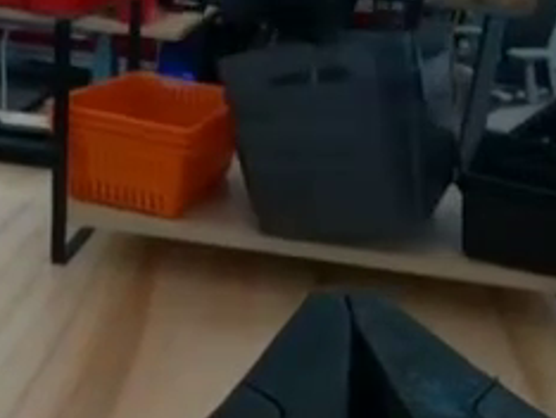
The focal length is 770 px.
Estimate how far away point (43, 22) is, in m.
2.246
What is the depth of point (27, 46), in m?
4.452
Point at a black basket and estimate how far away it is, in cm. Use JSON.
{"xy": [545, 214], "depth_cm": 53.6}
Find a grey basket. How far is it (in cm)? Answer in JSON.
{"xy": [343, 150], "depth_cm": 51.8}
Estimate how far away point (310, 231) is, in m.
0.547
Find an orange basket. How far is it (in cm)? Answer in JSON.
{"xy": [153, 143], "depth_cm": 54.1}
